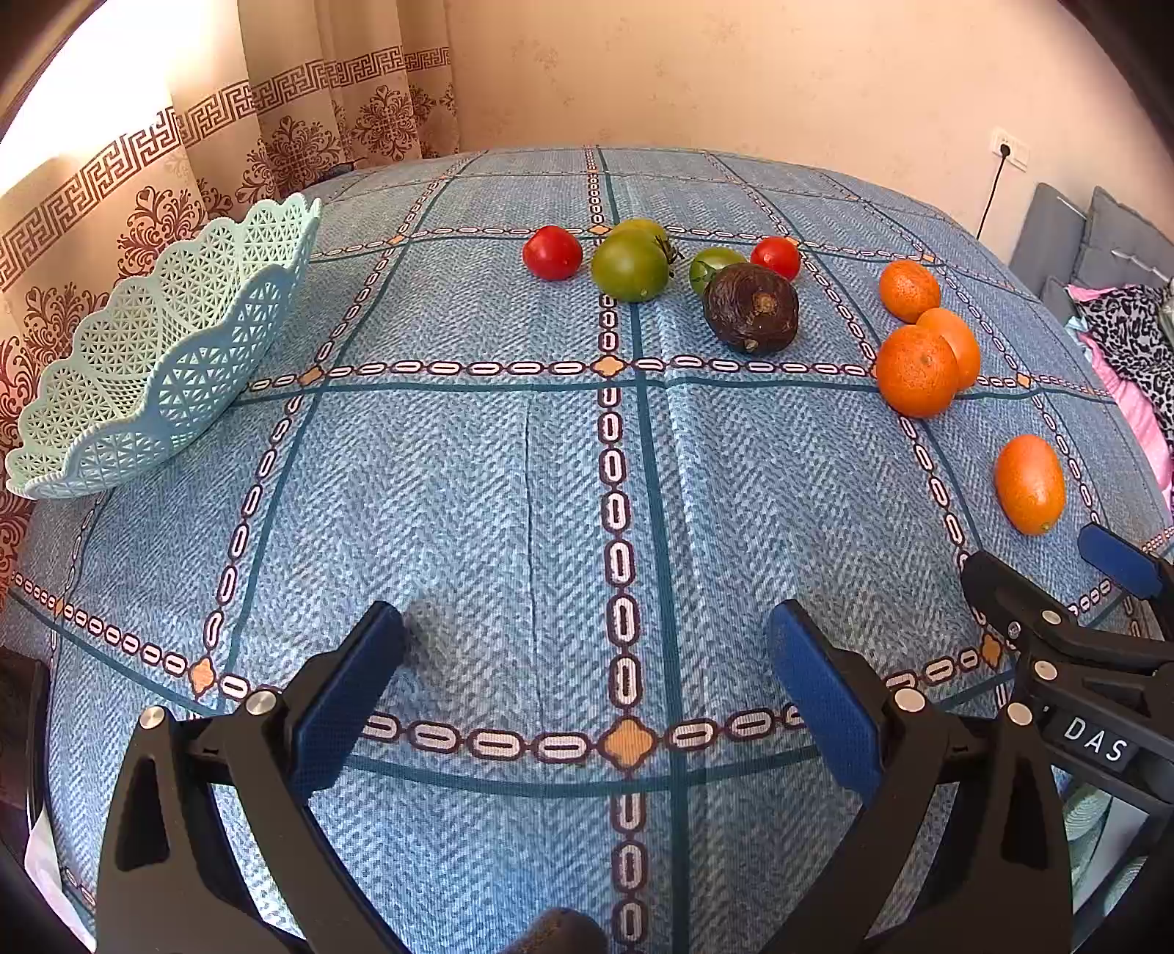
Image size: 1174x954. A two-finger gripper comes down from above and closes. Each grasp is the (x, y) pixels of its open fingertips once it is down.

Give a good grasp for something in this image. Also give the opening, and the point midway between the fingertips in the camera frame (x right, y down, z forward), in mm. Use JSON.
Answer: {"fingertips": [[584, 268], [669, 302]], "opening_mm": 47, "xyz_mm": [20, -90, 192]}

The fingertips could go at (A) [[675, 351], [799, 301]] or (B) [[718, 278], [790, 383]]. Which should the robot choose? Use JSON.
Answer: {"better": "A", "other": "blocked"}

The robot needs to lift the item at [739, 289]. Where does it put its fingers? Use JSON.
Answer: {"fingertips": [[678, 302], [816, 347]]}

